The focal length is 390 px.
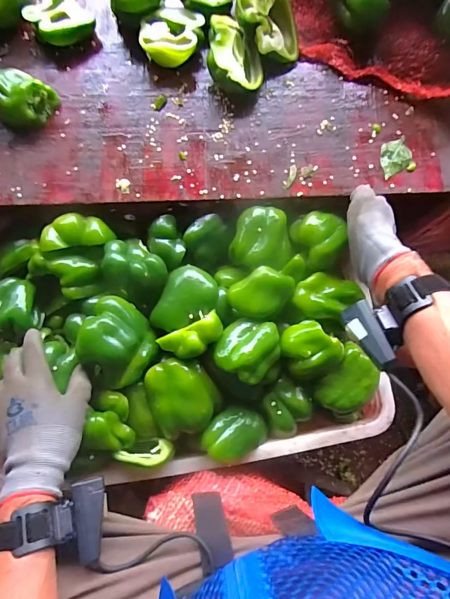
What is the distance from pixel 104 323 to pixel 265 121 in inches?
12.80

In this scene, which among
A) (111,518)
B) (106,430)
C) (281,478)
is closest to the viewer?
(111,518)

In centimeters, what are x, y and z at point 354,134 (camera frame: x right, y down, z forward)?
(16.6, -21.2, 49.7)

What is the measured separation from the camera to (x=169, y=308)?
0.466m

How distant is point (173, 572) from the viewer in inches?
14.81

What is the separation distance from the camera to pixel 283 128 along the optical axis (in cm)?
49.9

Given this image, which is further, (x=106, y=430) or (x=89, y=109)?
(x=89, y=109)

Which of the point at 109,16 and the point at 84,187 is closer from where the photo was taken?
the point at 84,187

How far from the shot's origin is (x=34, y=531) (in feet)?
1.096

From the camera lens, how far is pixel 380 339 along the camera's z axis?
14.79 inches

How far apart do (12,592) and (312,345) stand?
0.356 meters

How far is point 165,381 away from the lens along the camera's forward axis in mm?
452

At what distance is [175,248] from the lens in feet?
1.592

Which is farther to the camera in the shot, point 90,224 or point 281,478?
point 281,478

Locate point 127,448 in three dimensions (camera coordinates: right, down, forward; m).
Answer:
(-0.117, 0.177, 0.465)

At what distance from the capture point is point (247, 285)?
46.6 centimetres

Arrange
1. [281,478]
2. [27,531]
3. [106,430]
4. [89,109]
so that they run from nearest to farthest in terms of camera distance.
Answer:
[27,531] → [106,430] → [89,109] → [281,478]

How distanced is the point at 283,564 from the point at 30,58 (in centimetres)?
62.1

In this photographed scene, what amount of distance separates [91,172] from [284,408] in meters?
0.381

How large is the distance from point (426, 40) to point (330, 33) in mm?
124

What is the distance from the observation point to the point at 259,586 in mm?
225

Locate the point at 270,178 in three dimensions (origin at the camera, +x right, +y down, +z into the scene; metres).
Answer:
(0.057, -0.152, 0.484)

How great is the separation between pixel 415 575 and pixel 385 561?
0.018 m
